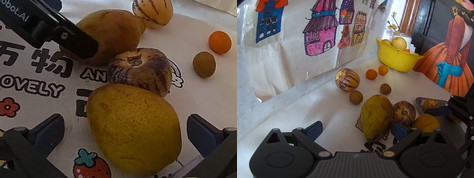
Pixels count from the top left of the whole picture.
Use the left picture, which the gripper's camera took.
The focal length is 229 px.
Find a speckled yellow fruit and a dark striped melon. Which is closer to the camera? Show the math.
Speckled yellow fruit: at (135, 130), depth ~ 11.1 cm
Dark striped melon: at (138, 72), depth ~ 17.0 cm
Compare the depths: 11.1 < 17.0
Closer to the camera: speckled yellow fruit
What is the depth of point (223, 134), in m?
0.095
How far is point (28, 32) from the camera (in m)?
0.121
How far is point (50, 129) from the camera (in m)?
0.112
